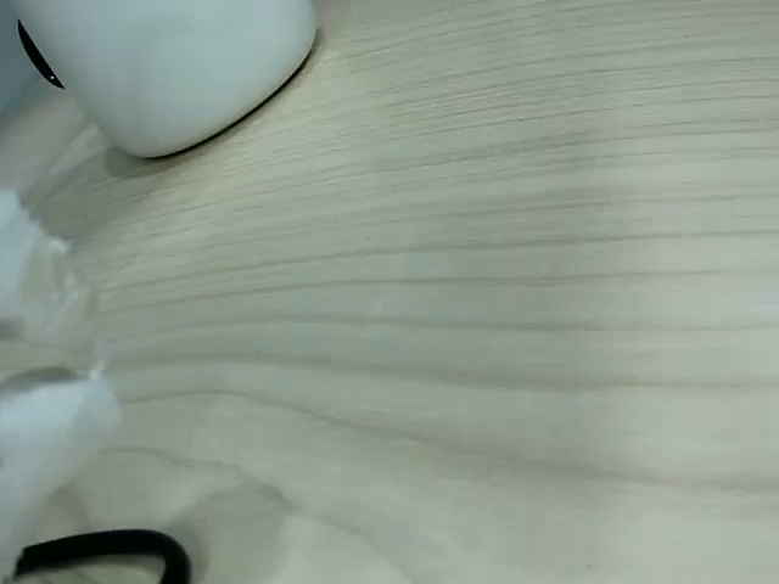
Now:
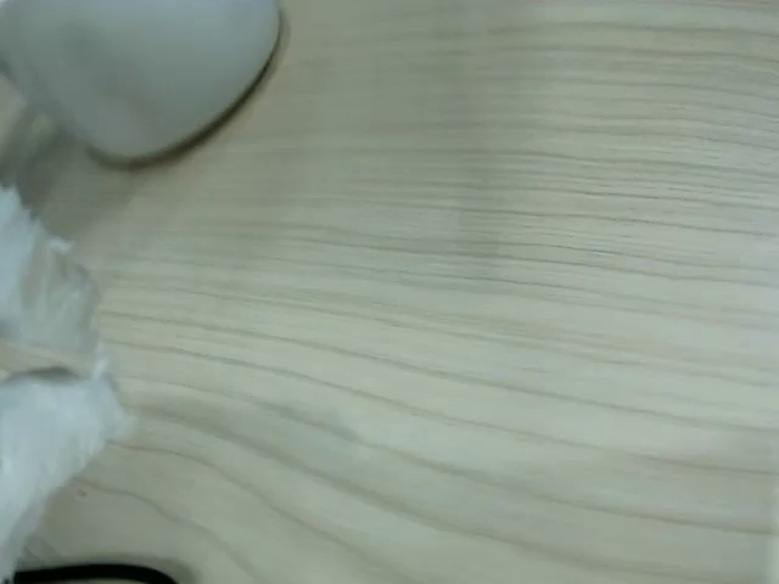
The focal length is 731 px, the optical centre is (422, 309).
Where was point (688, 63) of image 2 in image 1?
out of view
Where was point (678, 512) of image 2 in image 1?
out of view
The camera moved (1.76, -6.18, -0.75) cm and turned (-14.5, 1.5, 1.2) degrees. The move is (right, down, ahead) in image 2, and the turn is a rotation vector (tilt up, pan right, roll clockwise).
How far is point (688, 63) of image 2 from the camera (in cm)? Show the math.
In image 1: out of view, so can't triangulate
Depth by eye: about 12.4 cm
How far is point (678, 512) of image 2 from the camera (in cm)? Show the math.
In image 1: out of view, so can't triangulate
Depth by eye: about 9.8 cm
